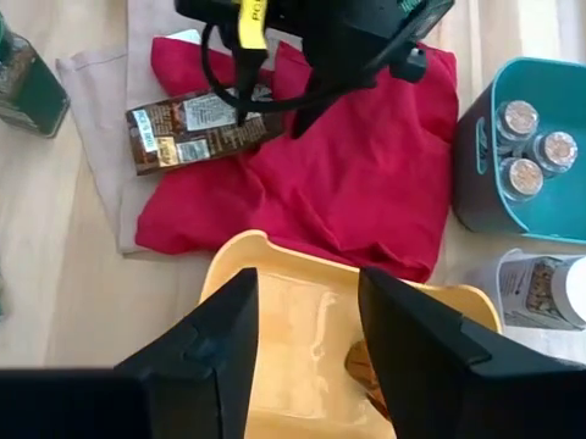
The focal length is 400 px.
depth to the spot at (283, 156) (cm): 33.3
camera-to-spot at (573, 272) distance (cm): 26.6
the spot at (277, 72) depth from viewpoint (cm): 35.4
